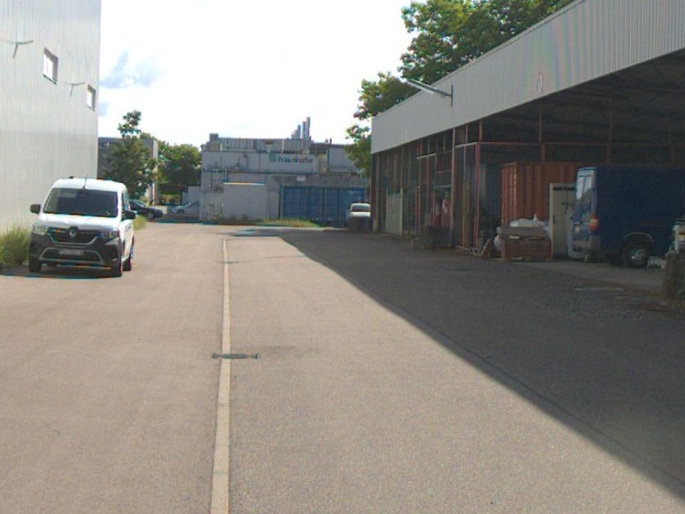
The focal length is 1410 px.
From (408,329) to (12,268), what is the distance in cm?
1271

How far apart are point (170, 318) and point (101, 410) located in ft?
28.0

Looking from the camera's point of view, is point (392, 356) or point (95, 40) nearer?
point (392, 356)

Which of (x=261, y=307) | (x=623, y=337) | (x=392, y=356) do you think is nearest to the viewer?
(x=392, y=356)

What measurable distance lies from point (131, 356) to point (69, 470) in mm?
6039

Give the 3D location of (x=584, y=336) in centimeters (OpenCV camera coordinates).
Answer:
(271, 85, 1609)

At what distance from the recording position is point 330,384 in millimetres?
12201

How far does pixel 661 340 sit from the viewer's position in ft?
51.9

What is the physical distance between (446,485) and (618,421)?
8.63 feet

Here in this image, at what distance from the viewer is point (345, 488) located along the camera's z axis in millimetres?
7798

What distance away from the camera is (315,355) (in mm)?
14733

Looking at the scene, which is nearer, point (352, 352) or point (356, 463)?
point (356, 463)

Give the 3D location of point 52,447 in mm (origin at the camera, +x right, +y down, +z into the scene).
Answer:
(-1806, 1128, 8689)

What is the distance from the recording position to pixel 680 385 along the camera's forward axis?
11.9 metres

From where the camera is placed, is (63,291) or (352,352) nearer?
(352,352)

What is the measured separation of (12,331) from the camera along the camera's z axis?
1575 cm

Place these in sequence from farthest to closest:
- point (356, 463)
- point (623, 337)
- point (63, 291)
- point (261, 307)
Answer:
point (63, 291)
point (261, 307)
point (623, 337)
point (356, 463)

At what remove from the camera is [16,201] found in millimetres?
44515

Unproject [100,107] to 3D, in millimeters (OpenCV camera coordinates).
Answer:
(-12599, -7396, 72211)

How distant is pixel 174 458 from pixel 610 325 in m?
10.1

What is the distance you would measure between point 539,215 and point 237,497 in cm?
3391

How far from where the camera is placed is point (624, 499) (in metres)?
7.46

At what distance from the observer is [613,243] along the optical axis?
33518mm
